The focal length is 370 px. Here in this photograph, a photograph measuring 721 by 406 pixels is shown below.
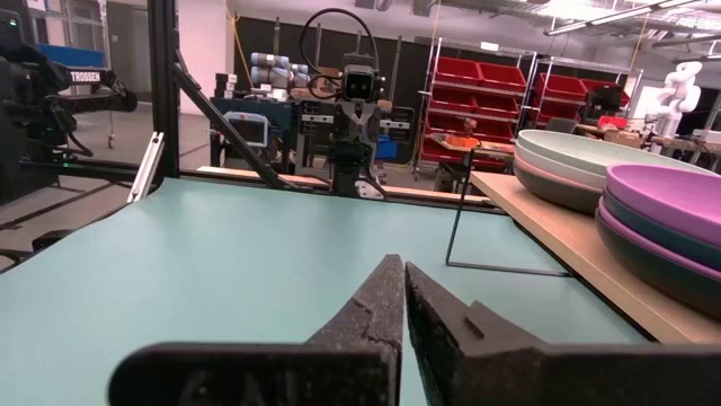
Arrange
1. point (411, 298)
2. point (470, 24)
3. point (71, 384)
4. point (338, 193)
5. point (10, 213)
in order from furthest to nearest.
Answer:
point (470, 24)
point (10, 213)
point (338, 193)
point (71, 384)
point (411, 298)

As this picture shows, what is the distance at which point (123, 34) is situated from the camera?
3867 millimetres

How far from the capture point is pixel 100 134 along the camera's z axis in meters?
3.879

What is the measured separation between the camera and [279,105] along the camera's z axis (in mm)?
2702

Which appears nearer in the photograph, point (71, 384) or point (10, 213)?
point (71, 384)

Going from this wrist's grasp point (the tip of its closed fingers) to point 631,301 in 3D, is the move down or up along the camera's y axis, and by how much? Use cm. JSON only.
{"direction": "down", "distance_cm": 3.8}

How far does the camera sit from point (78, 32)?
3766 millimetres

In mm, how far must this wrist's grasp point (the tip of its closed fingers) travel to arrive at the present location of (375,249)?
464

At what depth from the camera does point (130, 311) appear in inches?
14.14

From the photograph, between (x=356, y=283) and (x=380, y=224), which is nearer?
(x=356, y=283)

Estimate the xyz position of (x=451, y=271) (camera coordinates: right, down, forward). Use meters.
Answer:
(0.131, 0.097, 0.535)

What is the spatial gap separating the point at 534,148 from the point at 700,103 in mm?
4135

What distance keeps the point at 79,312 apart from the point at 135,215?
0.258 metres

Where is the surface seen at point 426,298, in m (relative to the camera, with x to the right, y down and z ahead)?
(0.014, 0.020, 0.079)

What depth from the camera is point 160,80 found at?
678 millimetres

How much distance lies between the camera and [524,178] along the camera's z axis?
0.396m

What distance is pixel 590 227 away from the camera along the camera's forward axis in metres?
0.321

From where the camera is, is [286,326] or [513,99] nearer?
[286,326]

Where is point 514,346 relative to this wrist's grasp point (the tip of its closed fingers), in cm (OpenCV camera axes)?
(1.3, 0.3, -5.3)

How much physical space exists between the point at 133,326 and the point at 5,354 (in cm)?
8.8

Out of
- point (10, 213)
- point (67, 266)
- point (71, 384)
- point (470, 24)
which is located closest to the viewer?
point (71, 384)

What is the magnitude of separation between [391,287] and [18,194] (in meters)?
3.546

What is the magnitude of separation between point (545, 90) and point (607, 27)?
38.64 inches

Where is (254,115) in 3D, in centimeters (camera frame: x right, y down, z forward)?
(-81.3, -67.0, 273.3)

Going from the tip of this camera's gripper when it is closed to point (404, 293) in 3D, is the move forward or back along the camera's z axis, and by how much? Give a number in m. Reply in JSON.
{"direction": "back", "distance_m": 0.024}

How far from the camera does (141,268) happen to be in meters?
0.434

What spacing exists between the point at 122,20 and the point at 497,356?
16.391 ft
